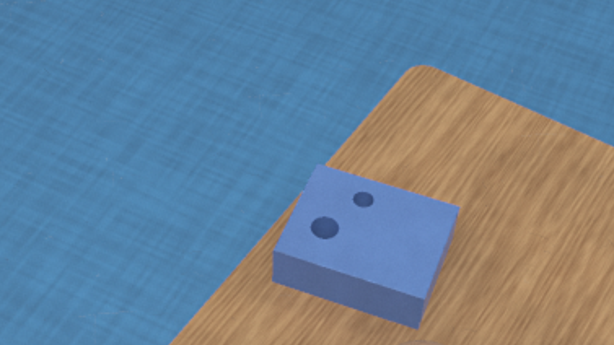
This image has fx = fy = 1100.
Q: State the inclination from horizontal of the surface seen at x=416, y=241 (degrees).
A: 0
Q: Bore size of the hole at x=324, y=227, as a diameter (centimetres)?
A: 1.4
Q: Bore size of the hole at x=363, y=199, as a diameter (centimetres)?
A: 1.0
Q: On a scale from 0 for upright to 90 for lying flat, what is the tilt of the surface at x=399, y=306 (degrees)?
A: 0
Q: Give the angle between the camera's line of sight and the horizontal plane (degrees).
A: 48
